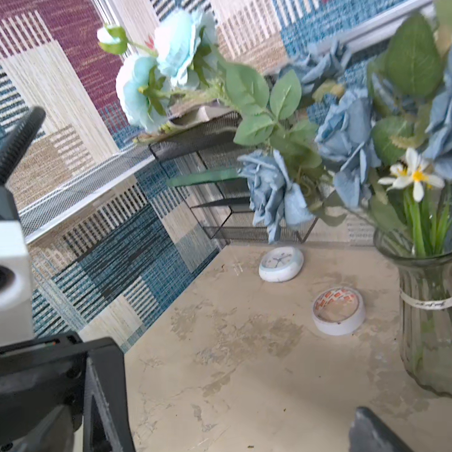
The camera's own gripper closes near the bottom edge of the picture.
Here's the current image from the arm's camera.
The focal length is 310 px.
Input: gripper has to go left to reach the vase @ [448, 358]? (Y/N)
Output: N
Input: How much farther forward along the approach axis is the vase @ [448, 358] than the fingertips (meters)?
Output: 0.220
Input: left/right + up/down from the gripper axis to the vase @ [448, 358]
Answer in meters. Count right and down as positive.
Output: (0.271, 0.183)
